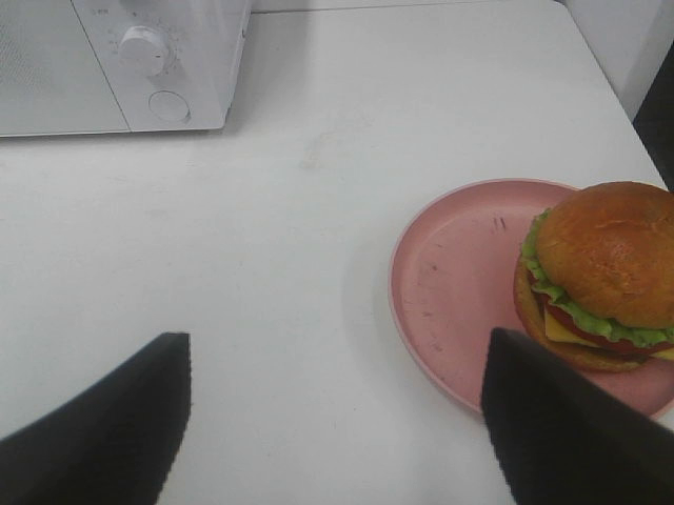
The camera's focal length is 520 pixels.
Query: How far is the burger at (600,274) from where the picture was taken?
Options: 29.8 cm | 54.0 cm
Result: 29.8 cm
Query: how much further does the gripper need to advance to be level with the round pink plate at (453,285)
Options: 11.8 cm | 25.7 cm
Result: 25.7 cm
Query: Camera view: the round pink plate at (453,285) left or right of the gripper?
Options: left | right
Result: right
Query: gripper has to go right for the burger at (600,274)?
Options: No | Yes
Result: Yes
